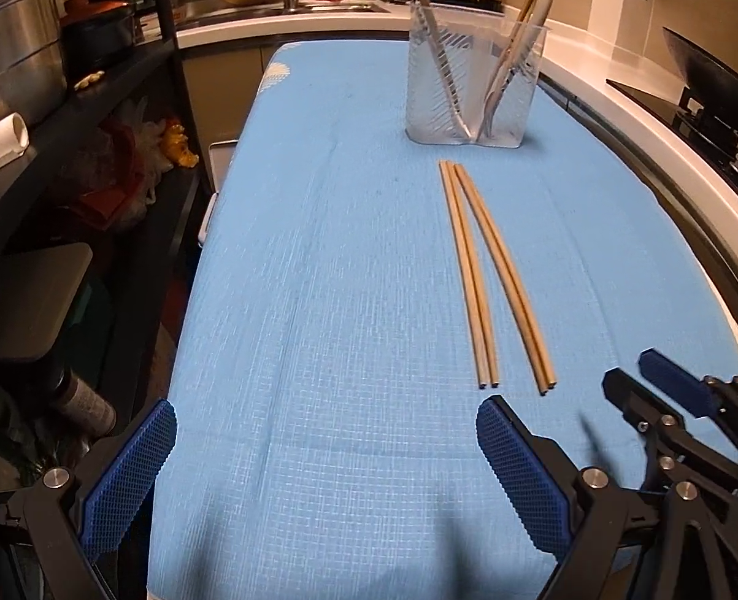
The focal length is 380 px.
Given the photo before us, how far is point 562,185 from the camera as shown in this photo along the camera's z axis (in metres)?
0.352

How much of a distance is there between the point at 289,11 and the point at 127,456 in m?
1.366

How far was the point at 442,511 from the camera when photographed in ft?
0.527

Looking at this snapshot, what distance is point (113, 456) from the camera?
0.070 metres

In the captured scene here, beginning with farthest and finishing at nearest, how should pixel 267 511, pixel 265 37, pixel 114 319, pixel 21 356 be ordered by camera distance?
pixel 265 37 > pixel 114 319 > pixel 21 356 > pixel 267 511

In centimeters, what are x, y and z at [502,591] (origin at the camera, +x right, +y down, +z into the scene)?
(6.9, 13.9, 13.3)

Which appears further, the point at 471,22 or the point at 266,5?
the point at 266,5

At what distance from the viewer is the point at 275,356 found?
0.212 meters

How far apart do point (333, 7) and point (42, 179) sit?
45.86 inches

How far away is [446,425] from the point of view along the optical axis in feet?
0.626

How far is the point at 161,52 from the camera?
602 mm

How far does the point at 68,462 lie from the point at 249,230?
17.07 inches

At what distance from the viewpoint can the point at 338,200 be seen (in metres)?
0.310

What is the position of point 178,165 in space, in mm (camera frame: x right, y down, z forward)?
(-523, -376, 908)

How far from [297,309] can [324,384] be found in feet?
0.181

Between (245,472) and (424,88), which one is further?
(424,88)

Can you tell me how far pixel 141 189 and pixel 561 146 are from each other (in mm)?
812

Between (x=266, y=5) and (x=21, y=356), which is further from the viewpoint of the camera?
(x=266, y=5)

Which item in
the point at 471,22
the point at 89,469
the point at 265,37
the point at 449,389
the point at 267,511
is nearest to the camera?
the point at 89,469

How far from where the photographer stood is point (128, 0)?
581 millimetres

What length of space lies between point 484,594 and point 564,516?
0.117 metres

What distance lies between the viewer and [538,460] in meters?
0.080

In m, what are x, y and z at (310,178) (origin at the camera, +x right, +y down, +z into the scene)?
(-0.052, -0.111, 0.329)
